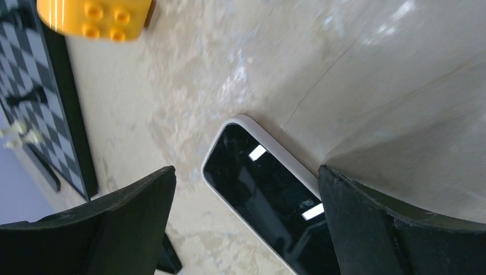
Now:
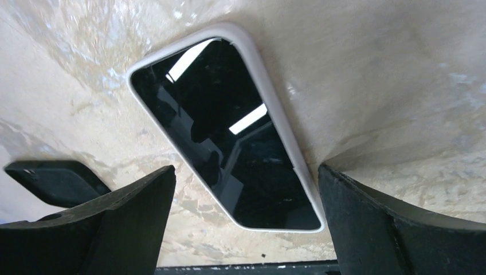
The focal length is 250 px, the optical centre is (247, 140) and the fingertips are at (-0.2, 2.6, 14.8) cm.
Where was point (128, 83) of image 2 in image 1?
[202, 175]
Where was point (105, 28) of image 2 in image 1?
[196, 146]
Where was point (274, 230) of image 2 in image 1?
out of view
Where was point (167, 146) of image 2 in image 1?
[223, 225]
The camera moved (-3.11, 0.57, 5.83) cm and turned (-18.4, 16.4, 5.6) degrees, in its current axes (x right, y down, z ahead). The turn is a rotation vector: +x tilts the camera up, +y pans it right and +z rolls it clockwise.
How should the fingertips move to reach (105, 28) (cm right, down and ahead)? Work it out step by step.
In image 1: (196, 146)
Lens distortion: small
With the camera's turn undone = (196, 146) rotated by (18.4, -16.4, -5.6) degrees = (106, 69)
Disparity in y = 69 - 28 = 41 px
Pixels from centre = 69 - 140 = -71 px
Depth = (focal length * move down - pixels from centre * move ahead) / disparity = (250 * 0.57 - (-71) * 5.83) / 41 = (142.5 - (-413.93)) / 41 = 556.43 / 41 = 13.6 cm
Right of the camera: about -7.9 cm
Down from the camera: about -6.2 cm
From the fingertips = (right, down, depth) - fingertips = (-7.9, -6.2, 13.6) - (-0.2, 2.6, 14.8) = (-7.7, -8.8, -1.2) cm
Between the fingers? no
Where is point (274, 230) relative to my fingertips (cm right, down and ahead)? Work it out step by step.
In image 1: out of view, so can't triangulate
Estimated depth: about 19.4 cm
Right of the camera = (x - centre x) * depth / focal length = (274 - 247) * 19.4 / 250 = 2.1 cm
Down from the camera = (y - centre y) * depth / focal length = (230 - 140) * 19.4 / 250 = 7.0 cm
From the fingertips = (right, down, depth) - fingertips = (2.1, 7.0, 19.4) - (-0.2, 2.6, 14.8) = (2.3, 4.4, 4.6) cm
Between the fingers? no
